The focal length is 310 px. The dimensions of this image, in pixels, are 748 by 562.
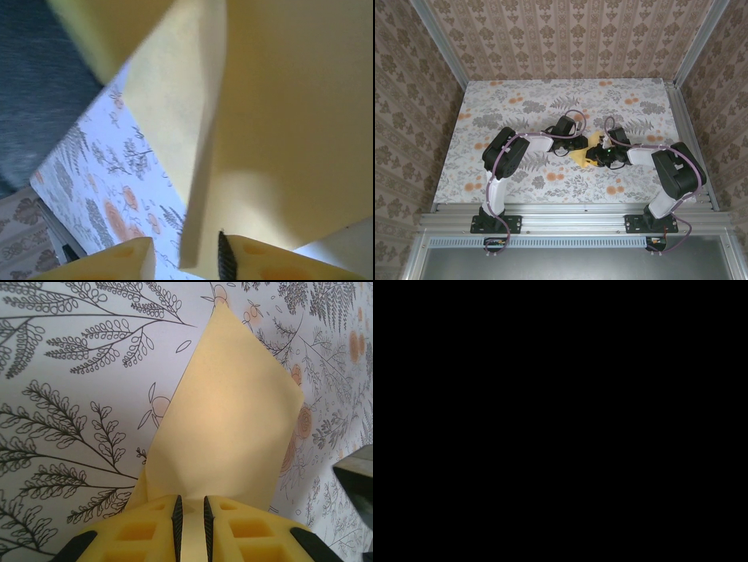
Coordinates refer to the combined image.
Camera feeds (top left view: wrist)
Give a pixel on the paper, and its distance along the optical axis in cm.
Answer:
[302, 99], 7.8 cm

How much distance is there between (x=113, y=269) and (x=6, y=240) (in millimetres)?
758

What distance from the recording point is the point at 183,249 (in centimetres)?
16.1

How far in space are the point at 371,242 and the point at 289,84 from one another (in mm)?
44

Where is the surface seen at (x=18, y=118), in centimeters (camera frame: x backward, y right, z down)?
(-6.1, -3.3, -0.4)

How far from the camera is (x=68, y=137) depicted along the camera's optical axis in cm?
27.4

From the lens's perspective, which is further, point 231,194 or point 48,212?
point 48,212

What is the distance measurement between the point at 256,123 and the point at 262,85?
0.040 feet

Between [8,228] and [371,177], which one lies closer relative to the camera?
[371,177]

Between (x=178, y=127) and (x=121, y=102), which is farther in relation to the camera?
(x=121, y=102)

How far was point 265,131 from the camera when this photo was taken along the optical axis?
9.1 centimetres

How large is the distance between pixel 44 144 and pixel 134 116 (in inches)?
3.61

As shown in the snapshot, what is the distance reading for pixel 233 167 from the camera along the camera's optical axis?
0.354 feet

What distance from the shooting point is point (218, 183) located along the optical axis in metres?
0.118

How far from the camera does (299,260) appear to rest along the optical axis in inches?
2.88

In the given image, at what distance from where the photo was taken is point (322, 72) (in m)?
0.071

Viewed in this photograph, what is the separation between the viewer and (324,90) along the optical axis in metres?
0.072

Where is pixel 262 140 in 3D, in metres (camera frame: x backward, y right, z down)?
(-0.093, 0.023, 0.000)
